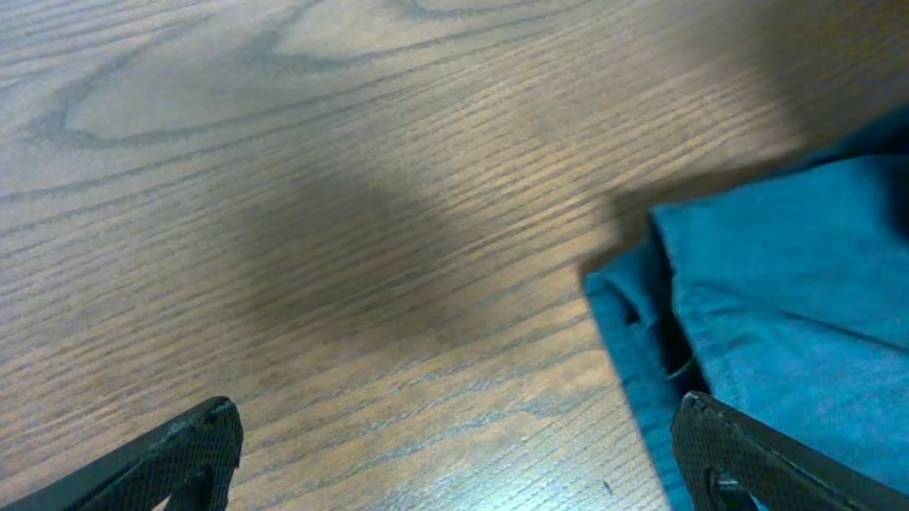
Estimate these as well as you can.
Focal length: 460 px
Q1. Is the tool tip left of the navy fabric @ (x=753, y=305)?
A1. Yes

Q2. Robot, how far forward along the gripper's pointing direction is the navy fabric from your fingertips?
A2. 12.2 cm ahead.

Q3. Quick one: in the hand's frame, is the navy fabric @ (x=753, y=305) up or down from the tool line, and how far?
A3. Shift 4.9 cm down.

